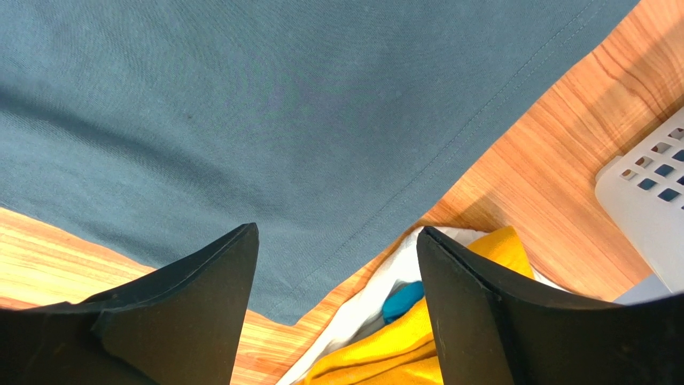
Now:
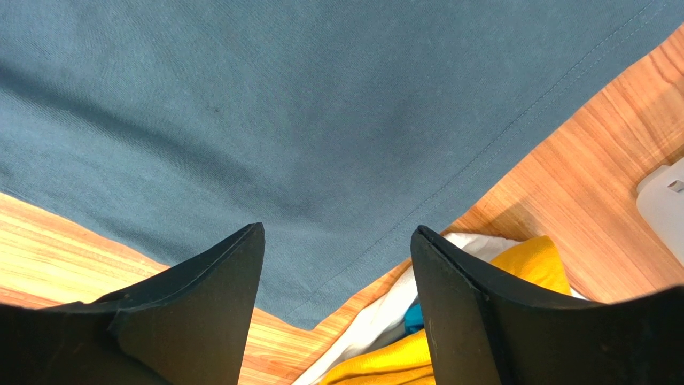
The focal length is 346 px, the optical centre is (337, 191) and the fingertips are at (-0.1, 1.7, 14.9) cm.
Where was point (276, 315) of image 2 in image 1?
[259, 311]
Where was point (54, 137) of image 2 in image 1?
[32, 146]
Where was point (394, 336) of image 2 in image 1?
[374, 328]
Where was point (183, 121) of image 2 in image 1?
[158, 127]
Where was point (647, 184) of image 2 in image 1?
[603, 174]
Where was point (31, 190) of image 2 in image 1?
[13, 197]
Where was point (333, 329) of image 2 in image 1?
[315, 324]
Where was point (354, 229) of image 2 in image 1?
[328, 226]
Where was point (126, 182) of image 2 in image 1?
[106, 187]
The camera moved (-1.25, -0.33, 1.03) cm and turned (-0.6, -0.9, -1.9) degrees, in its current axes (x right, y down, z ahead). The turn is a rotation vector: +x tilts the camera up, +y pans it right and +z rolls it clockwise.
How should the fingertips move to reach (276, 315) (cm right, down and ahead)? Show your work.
Same point in image 1: (259, 311)
Lens distortion: small
Corrected for the turn = (259, 311) rotated by (0.6, 0.9, 1.9) degrees = (261, 304)
Shift in x = 261 - 276 = -15 px
Pixels from centre = 261 - 337 = -76 px
Depth = (focal length * move right - pixels from centre * move ahead) / shift = (346 * (-1.25) - (-76) * 1.03) / (-15) = (-432.5 - (-78.28)) / (-15) = -354.22 / (-15) = 23.6 cm
Right of the camera = (x - centre x) * depth / focal length = (276 - 337) * 23.6 / 346 = -4.2 cm
Down from the camera = (y - centre y) * depth / focal length = (315 - 191) * 23.6 / 346 = 8.5 cm
Offset = (right, down, depth) - fingertips = (-4.2, 8.5, 23.6) - (-0.1, 1.7, 14.9) = (-4.1, 6.8, 8.7) cm
Between the fingers? no
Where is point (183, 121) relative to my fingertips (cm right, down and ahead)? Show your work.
Same point in image 1: (158, 127)
Lens distortion: small
Corrected for the turn = (158, 127) rotated by (0.6, 0.9, 1.9) degrees = (167, 118)
Shift in x = 167 - 183 = -16 px
Pixels from centre = 167 - 337 = -170 px
Depth = (focal length * move right - pixels from centre * move ahead) / shift = (346 * (-1.25) - (-170) * 1.03) / (-16) = (-432.5 - (-175.1)) / (-16) = -257.4 / (-16) = 16.1 cm
Right of the camera = (x - centre x) * depth / focal length = (183 - 337) * 16.1 / 346 = -7.2 cm
Down from the camera = (y - centre y) * depth / focal length = (121 - 191) * 16.1 / 346 = -3.3 cm
Offset = (right, down, depth) - fingertips = (-7.2, -3.3, 16.1) - (-0.1, 1.7, 14.9) = (-7.1, -5.0, 1.2) cm
Between the fingers? no
